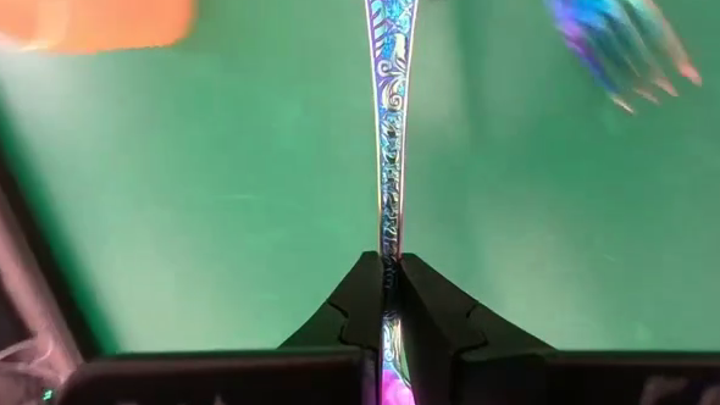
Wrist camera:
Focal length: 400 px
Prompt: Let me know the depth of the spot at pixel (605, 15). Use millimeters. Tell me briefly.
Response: Looking through the camera, the spot at pixel (605, 15) is about 132 mm away.

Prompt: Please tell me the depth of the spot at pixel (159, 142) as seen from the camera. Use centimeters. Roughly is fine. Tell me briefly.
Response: The camera sees the spot at pixel (159, 142) at a depth of 22 cm.

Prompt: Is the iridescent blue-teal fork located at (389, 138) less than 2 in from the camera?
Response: No.

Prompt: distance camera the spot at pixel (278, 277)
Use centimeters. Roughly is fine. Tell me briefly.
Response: The camera sees the spot at pixel (278, 277) at a depth of 22 cm.

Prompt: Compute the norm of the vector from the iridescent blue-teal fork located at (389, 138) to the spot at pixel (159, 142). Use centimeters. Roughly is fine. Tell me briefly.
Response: Straight-line distance, the iridescent blue-teal fork located at (389, 138) to the spot at pixel (159, 142): 18 cm.

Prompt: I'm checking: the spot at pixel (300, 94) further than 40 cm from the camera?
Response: No.

